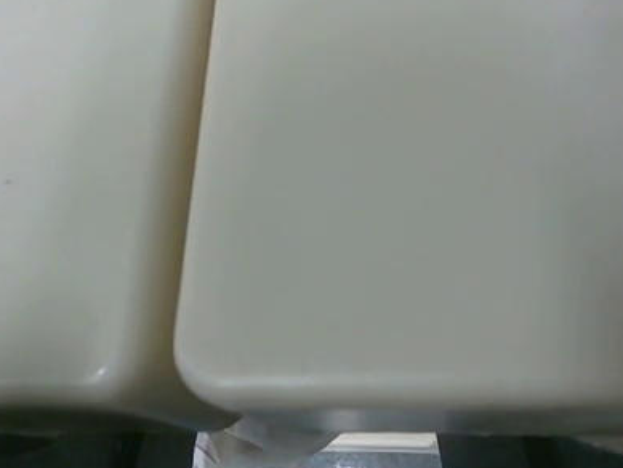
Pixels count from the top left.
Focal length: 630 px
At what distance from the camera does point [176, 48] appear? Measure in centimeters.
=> 6.8 cm.
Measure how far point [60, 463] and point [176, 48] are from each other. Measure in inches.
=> 1.8 in.
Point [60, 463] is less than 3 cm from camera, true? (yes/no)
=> No.
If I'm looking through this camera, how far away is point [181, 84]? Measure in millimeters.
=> 67 mm.
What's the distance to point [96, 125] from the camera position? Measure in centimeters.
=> 6.7 cm.
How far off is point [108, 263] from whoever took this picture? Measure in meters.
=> 0.063 m.
